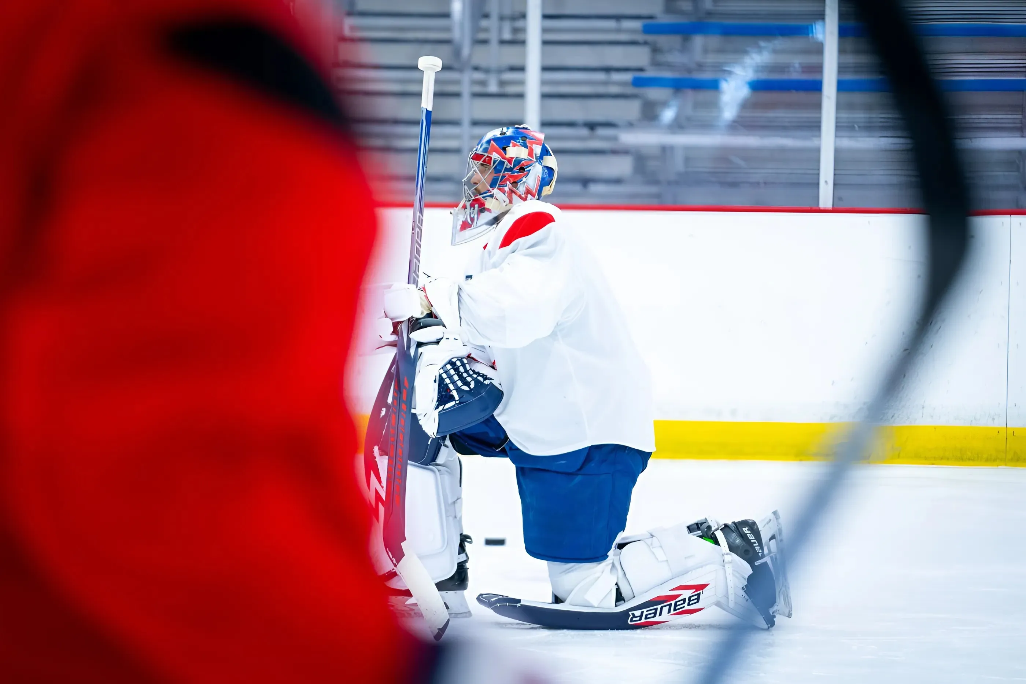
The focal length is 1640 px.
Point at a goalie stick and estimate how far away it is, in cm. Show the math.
Location: (400, 406)
Edges: (425, 57), (433, 632)
Apparent size = √((433 − 425)² + (632 − 57)²) = 575 px
Physical size ≈ 143.2 cm
Depth = focal length × physical size ÷ apparent size = 1640 × 143.2 ÷ 575 = 408.4 cm
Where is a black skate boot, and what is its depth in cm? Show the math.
Location: (757, 558)
Edges: (730, 523), (790, 615)
Apparent size = √((790 − 730)² + (615 − 523)²) = 110 px
Physical size ≈ 27.4 cm
Depth = focal length × physical size ÷ apparent size = 1640 × 27.4 ÷ 110 = 408.5 cm
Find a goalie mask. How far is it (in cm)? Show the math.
Location: (502, 179)
Edges: (453, 243), (542, 132)
Apparent size = √((542 − 453)² + (243 − 132)²) = 142 px
Physical size ≈ 36.7 cm
Depth = focal length × physical size ÷ apparent size = 1640 × 36.7 ÷ 142 = 423.9 cm
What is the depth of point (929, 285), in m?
1.87
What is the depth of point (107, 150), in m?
1.94
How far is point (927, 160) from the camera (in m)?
1.86
